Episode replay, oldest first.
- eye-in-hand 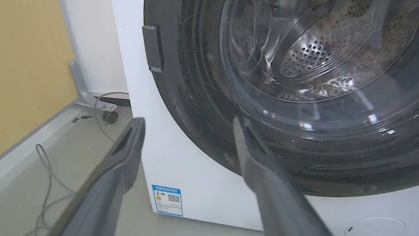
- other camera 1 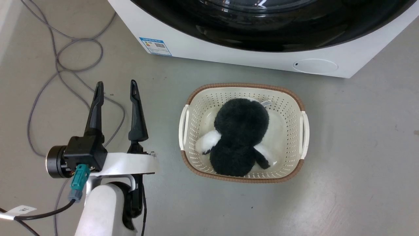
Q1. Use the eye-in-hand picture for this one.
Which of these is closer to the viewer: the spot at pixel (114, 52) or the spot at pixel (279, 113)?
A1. It looks like the spot at pixel (279, 113) is nearer.

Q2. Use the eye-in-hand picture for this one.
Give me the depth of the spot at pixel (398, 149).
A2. 32.4 centimetres from the camera.

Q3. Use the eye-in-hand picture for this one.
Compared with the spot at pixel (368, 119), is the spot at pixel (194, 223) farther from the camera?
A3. Yes

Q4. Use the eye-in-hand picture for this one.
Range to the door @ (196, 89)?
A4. I'd estimate 32.3 centimetres.

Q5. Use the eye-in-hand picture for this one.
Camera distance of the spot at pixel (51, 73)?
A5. Approximately 81.6 centimetres.

